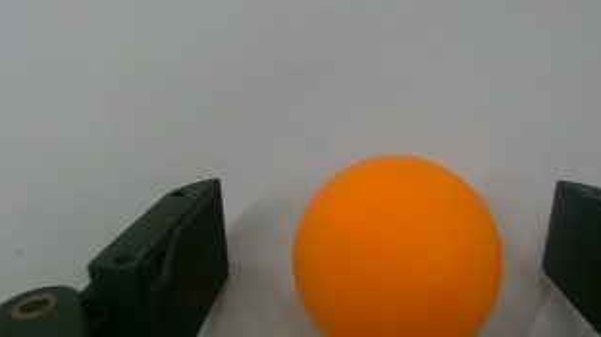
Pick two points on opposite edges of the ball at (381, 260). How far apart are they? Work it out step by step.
Real size ≈ 3.7 cm
Opposite edges: (293, 260), (501, 260)
Apparent size = 501 - 293 = 208 px
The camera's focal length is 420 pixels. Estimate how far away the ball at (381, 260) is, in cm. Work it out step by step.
Depth = focal length × real size / apparent size = 420 × 3.7 / 208 = 7.5 cm
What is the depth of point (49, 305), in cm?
5.6
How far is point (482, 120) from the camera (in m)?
0.125
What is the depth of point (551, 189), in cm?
11.5
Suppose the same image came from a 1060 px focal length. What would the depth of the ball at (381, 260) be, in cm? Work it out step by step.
Depth = focal length × real size / apparent size = 1060 × 3.7 / 208 = 18.9 cm
